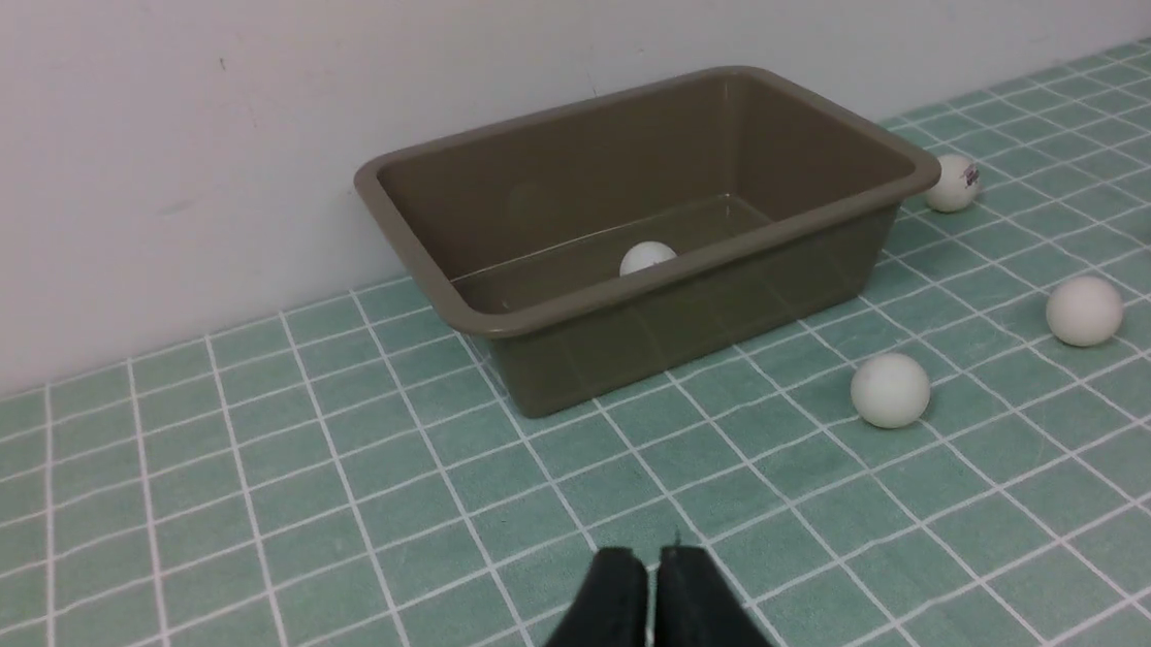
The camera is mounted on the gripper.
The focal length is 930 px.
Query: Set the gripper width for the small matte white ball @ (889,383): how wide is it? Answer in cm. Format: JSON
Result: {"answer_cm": 4}
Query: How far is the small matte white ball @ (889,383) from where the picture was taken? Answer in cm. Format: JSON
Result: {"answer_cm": 48}
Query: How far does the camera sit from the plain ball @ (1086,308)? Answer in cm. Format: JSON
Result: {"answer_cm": 53}
